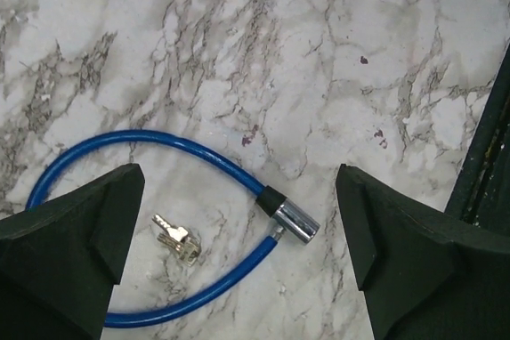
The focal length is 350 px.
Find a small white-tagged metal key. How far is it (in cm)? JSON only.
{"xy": [177, 238], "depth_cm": 32.0}
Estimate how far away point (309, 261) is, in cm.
32.8
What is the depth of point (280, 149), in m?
0.344
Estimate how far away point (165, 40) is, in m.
0.352
